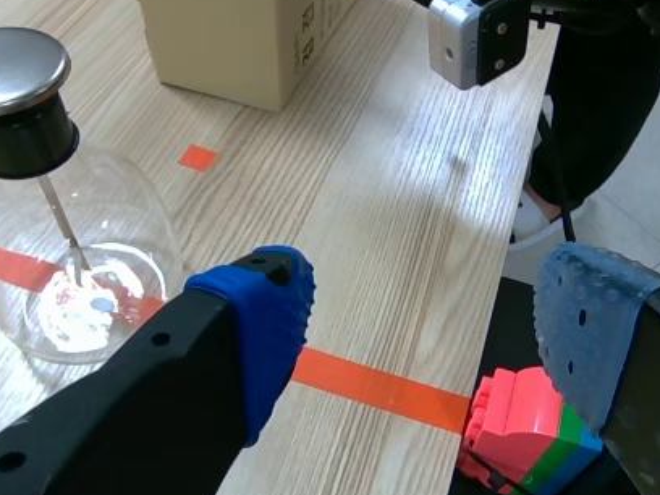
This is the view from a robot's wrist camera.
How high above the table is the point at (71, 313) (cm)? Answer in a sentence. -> The point at (71, 313) is 4.7 cm above the table.
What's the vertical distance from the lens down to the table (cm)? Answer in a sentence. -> The camera is 30.2 cm above the table.
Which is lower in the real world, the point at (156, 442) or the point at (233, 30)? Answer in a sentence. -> Of the point at (156, 442) and the point at (233, 30), the point at (233, 30) is lower.
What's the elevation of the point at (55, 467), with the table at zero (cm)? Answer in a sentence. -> Relative to the table, the height of the point at (55, 467) is 22.8 cm.
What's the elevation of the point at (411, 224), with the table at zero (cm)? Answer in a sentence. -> The point at (411, 224) is 0.0 cm above the table.
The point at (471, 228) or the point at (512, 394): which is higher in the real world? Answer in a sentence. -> Of the point at (471, 228) and the point at (512, 394), the point at (512, 394) is higher.
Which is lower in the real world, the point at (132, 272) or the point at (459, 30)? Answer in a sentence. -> The one that's lower is the point at (132, 272).
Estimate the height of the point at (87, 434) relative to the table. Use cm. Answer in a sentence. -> The point at (87, 434) is 22.5 cm above the table.
